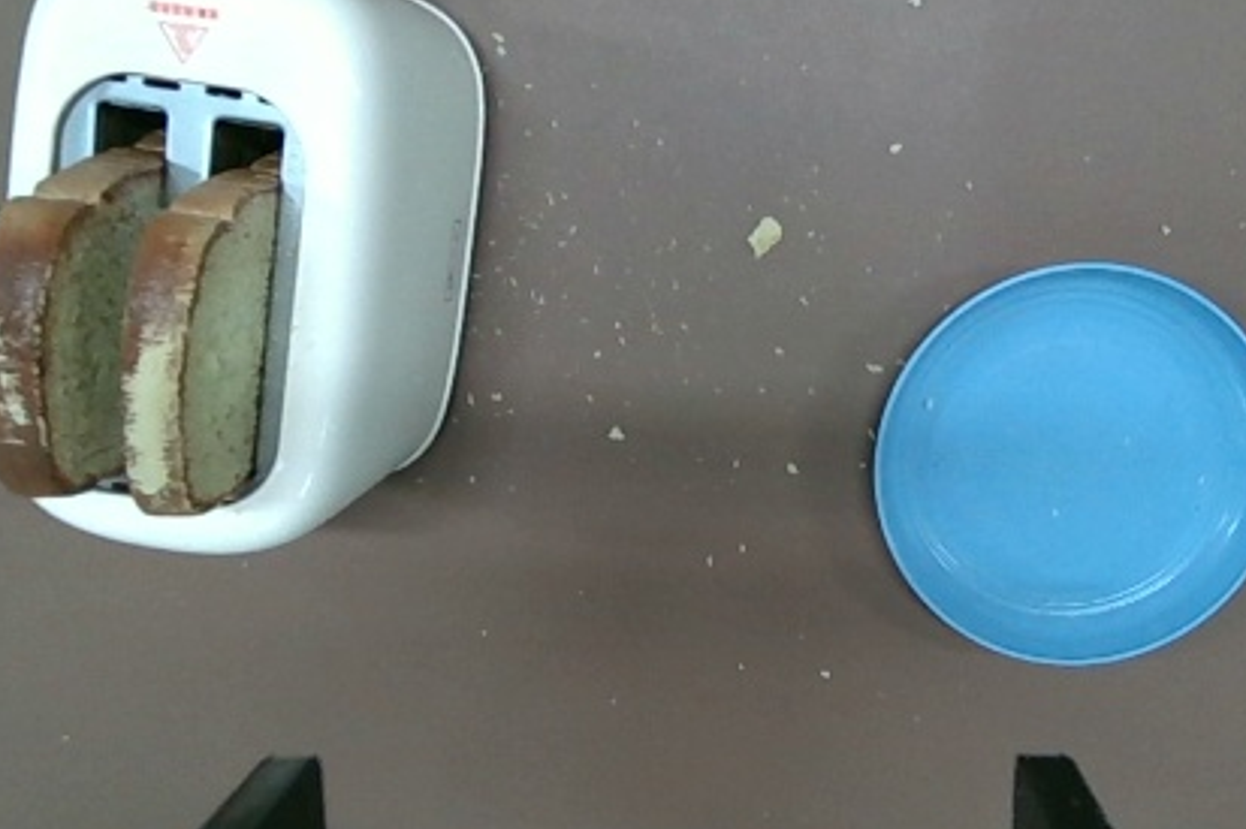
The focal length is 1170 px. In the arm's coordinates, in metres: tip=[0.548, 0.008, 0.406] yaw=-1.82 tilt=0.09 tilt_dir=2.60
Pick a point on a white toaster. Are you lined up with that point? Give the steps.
White toaster: at (390, 176)
Going straight down, the gripper lands at: (746, 323)
Error right in the picture: about -0.124 m
Error up in the picture: about 0.079 m
Picture right, in the arm's axes = (cos(yaw), sin(yaw)) = (cos(-1.82), sin(-1.82)) = (-0.247, -0.969)
Picture up, in the arm's axes = (-sin(yaw), cos(yaw)) = (0.969, -0.247)
Move = error right * picture right + error up * picture up = -0.124 * (-0.247, -0.969) + 0.079 * (0.969, -0.247) = (0.107, 0.101) m
New position = tip + move = (0.548, 0.008) + (0.107, 0.101) = (0.655, 0.109) m
Length of the move = sqrt(0.107^2 + 0.101^2) = 0.147 m
Lined up (within 0.02 m)? 0.147 >= 0.02, so no
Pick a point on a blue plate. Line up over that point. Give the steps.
Blue plate: at (1081, 462)
Going straight down, the gripper lands at: (746, 323)
Error right in the picture: about 0.164 m
Error up in the picture: about -0.072 m
Picture right, in the arm's axes = (cos(yaw), sin(yaw)) = (cos(-1.82), sin(-1.82)) = (-0.247, -0.969)
Picture up, in the arm's axes = (-sin(yaw), cos(yaw)) = (0.969, -0.247)
Move = error right * picture right + error up * picture up = 0.164 * (-0.247, -0.969) + (-0.072) * (0.969, -0.247) = (-0.110, -0.141) m
New position = tip + move = (0.548, 0.008) + (-0.110, -0.141) = (0.438, -0.133) m
Length of the move = sqrt((-0.110)^2 + (-0.141)^2) = 0.179 m
Lined up to begin with (within 0.02 m)? 0.179 >= 0.02, so no
